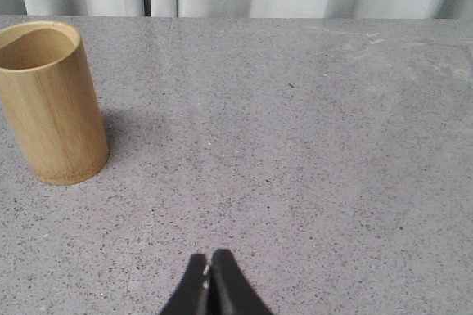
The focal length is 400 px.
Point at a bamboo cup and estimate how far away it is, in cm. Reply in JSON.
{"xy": [33, 60], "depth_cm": 35.3}
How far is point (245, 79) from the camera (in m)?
0.528
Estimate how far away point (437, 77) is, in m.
0.534
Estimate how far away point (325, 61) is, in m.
0.561
